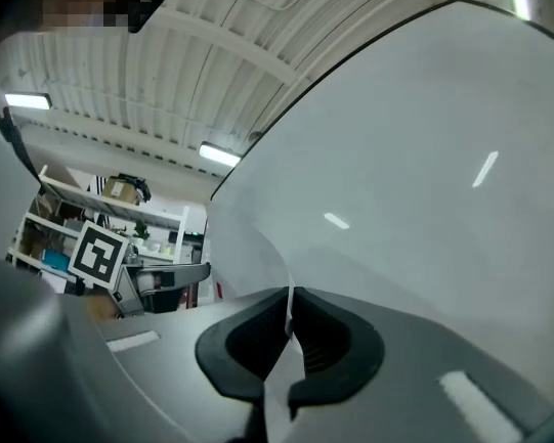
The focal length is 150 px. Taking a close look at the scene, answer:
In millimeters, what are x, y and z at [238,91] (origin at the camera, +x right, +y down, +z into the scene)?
(-409, -1244, 1211)

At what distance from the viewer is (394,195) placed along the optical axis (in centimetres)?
13.2

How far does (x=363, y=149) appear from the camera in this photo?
6.76 inches

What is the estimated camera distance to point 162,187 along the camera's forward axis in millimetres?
2130

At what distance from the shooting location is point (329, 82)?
0.818 ft

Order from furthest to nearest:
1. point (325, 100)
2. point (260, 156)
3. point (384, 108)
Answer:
point (260, 156)
point (325, 100)
point (384, 108)

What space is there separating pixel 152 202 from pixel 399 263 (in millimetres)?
4303

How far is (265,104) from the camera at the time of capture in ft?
4.444

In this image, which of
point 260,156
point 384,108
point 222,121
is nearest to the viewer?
point 384,108

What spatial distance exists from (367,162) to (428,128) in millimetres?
83

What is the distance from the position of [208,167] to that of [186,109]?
3.152 ft

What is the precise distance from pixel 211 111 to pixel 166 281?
184.3 cm

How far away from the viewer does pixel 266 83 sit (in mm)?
1136

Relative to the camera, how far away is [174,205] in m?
3.541

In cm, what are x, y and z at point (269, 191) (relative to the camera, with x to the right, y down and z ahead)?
(-1.6, -6.5, 33.4)

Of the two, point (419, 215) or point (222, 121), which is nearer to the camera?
point (419, 215)

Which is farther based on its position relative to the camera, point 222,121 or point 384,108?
point 222,121

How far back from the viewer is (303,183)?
0.251 metres

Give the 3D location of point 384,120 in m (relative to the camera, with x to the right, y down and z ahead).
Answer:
(0.138, -0.132, 0.149)

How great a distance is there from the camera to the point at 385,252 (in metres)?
0.131

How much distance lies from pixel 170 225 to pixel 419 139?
2238mm

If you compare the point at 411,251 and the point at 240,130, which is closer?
the point at 411,251

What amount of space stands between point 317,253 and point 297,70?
158.4 centimetres
